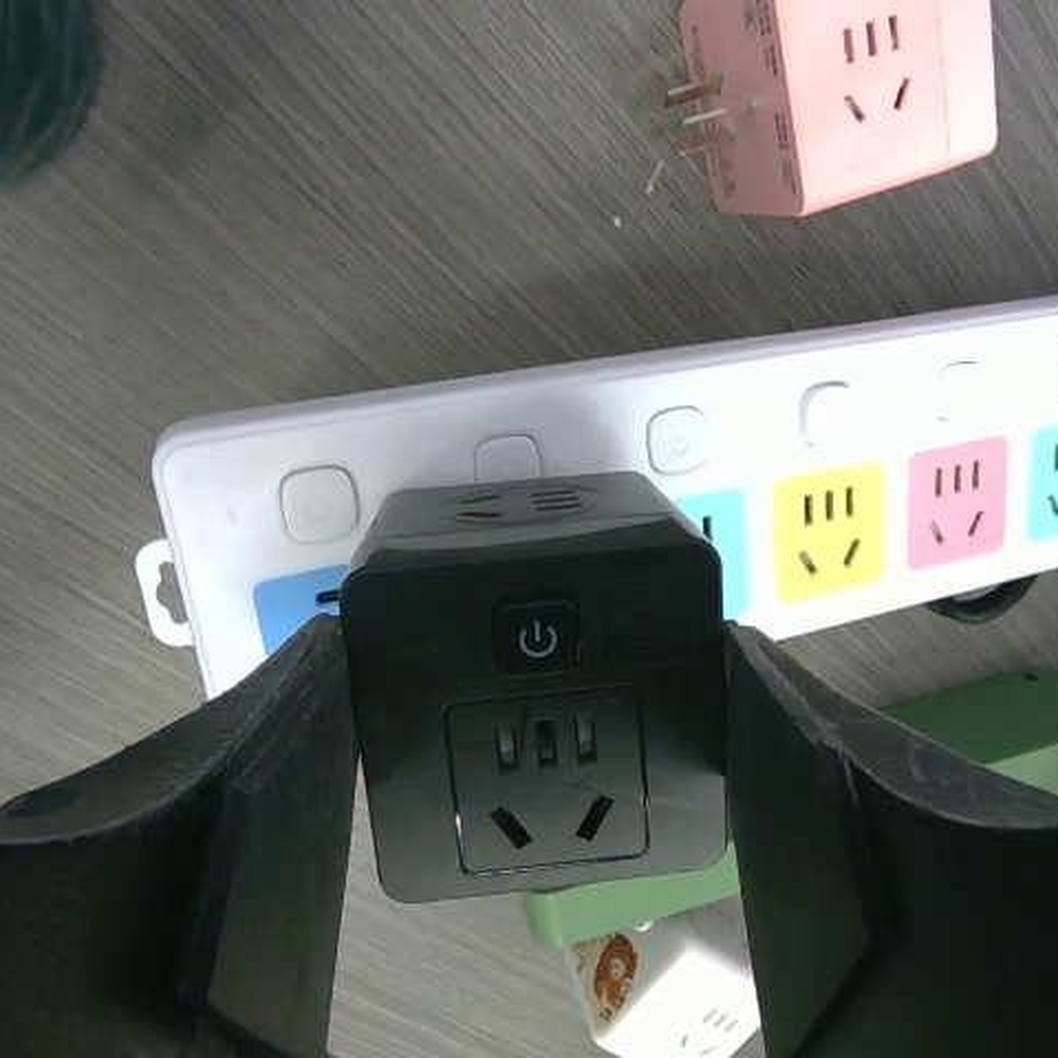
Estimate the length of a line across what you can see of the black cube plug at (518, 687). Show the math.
True size: about 5.7 cm
Opposite edges: (353, 701), (724, 670)
Size in the image = sqrt((724 - 353)^2 + (701 - 670)^2) = 372 px
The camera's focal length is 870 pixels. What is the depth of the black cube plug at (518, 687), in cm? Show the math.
Distance from the camera = focal length * true size / size in the image = 870 * 5.7 / 372 = 13.3 cm
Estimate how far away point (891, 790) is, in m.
0.08
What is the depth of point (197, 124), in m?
0.23
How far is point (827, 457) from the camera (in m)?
0.21
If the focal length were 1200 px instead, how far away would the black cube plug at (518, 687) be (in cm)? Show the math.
Distance from the camera = focal length * true size / size in the image = 1200 * 5.7 / 372 = 18.4 cm
